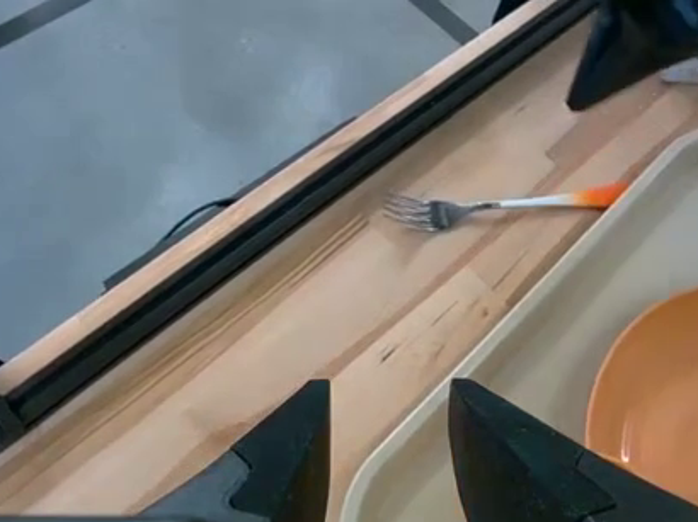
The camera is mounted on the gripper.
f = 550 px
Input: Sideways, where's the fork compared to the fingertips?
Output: right by 51 millimeters
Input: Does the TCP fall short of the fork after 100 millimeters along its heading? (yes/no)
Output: yes
